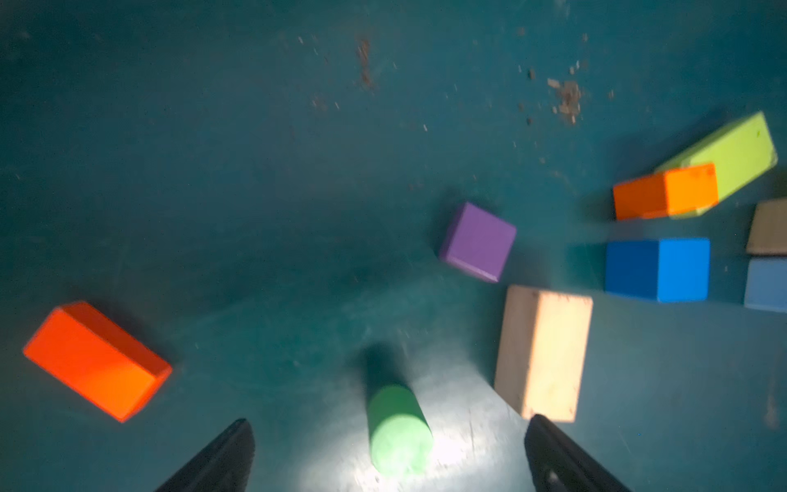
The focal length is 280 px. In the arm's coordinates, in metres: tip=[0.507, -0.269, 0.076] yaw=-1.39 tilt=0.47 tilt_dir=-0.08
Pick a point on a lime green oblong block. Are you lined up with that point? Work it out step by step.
Lime green oblong block: pixel (400, 434)
Where the gripper would land: (375, 364)
Gap right in the image ≈ 0.009 m
Gap up in the image ≈ -0.020 m
Image right, in the arm's axes = (cos(yaw), sin(yaw)) = (cos(-1.39), sin(-1.39)) = (0.180, -0.984)
Image up, in the arm's axes = (-sin(yaw), cos(yaw)) = (0.984, 0.180)
Move = gap right · image right + gap up · image up = 0.009 · (0.180, -0.984) + (-0.020) · (0.984, 0.180) = (-0.018, -0.012) m
Target = tip + move = (0.507, -0.269) + (-0.018, -0.012) = (0.489, -0.281) m
Length of the move = √((-0.018)² + (-0.012)²) = 0.022 m
Lined up (within 0.02 m)? 0.022 ≥ 0.02, so no
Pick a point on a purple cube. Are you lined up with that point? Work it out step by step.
Purple cube: pixel (479, 240)
Where the gripper would land: (375, 364)
Gap right in the image ≈ 0.051 m
Gap up in the image ≈ 0.062 m
Image right, in the arm's axes = (cos(yaw), sin(yaw)) = (cos(-1.39), sin(-1.39)) = (0.180, -0.984)
Image up, in the arm's axes = (-sin(yaw), cos(yaw)) = (0.984, 0.180)
Move = gap right · image right + gap up · image up = 0.051 · (0.180, -0.984) + 0.062 · (0.984, 0.180) = (0.070, -0.039) m
Target = tip + move = (0.507, -0.269) + (0.070, -0.039) = (0.577, -0.308) m
Length of the move = √(0.070² + (-0.039)²) = 0.080 m
Lined up (within 0.02 m)? 0.080 ≥ 0.02, so no
